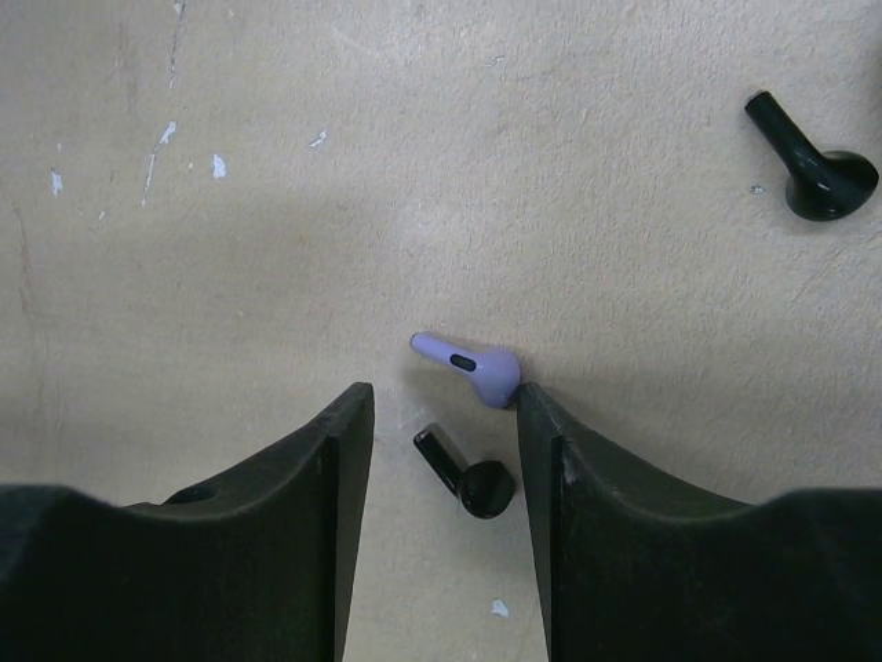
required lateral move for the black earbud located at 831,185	Right.
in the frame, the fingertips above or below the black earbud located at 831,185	Below.
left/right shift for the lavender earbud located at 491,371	Right: 0.5 inches.
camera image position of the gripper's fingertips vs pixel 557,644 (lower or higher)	Higher.
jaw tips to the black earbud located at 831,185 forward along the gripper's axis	0.5 inches.
